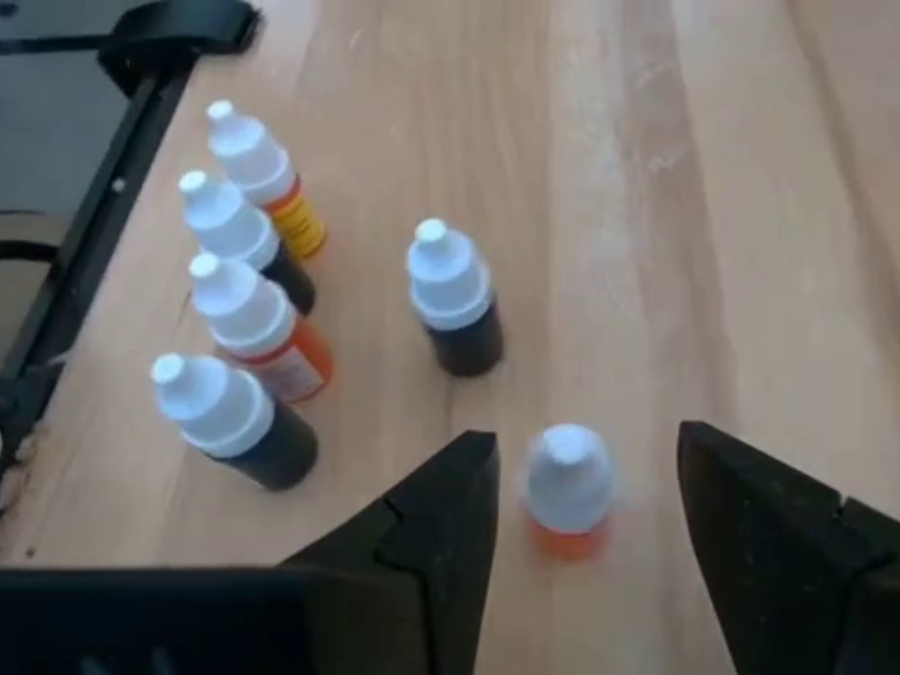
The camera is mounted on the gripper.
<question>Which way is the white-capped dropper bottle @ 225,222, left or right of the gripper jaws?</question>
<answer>Hmm, left.</answer>
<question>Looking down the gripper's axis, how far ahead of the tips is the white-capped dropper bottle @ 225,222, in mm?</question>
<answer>It's 44 mm.</answer>
